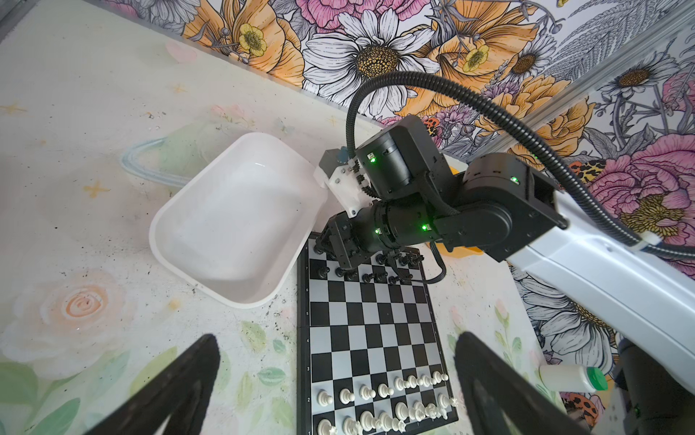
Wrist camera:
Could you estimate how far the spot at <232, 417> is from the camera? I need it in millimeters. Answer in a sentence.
Measured from the camera, the spot at <232, 417> is 283 mm away.
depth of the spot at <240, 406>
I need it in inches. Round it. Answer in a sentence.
The spot at <240, 406> has a depth from the camera of 11 in.
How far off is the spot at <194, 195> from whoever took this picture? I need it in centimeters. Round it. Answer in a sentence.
From the viewpoint of this photo, the spot at <194, 195> is 33 cm away.
